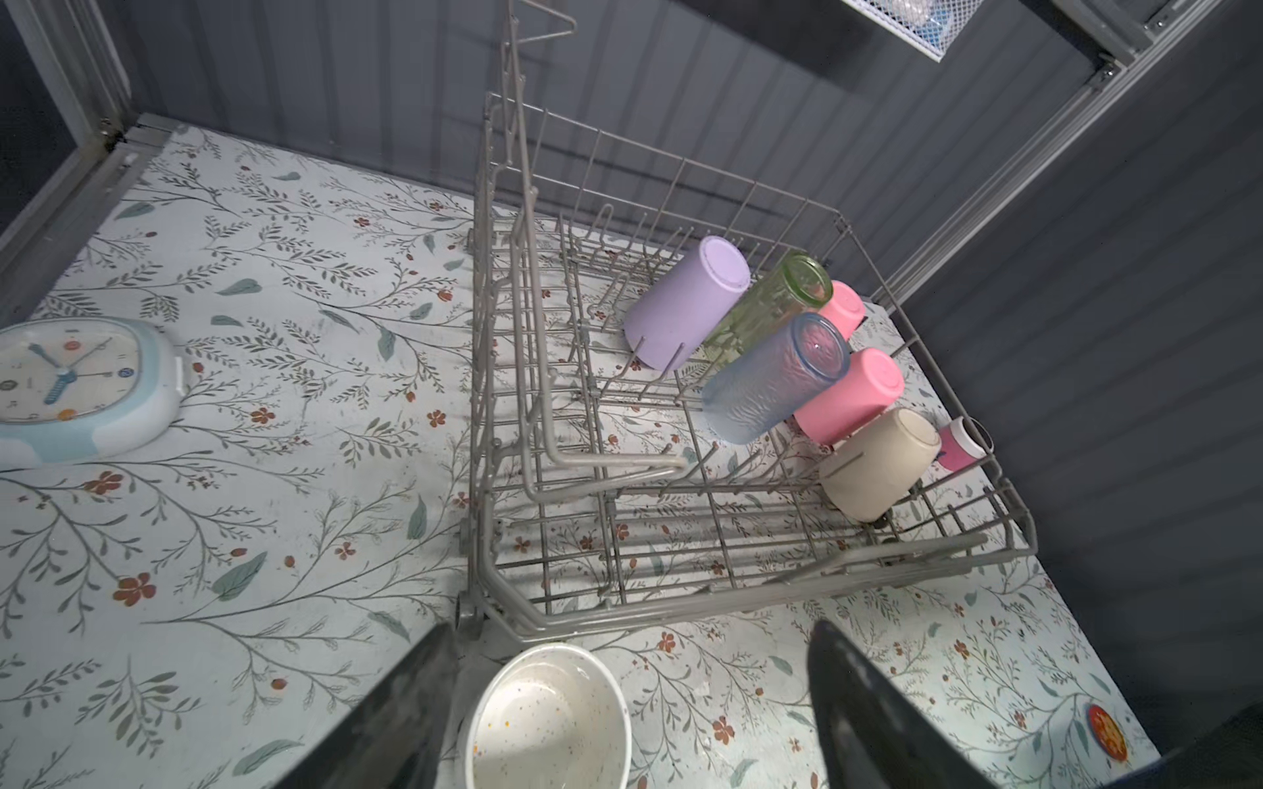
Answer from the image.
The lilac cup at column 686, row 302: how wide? 7.0 cm
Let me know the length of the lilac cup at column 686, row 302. 14.4 cm
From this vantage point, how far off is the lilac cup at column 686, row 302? 43.0 cm
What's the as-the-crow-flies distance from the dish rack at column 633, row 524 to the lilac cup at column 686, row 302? 20.7 cm
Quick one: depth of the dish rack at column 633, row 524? 42.8 cm
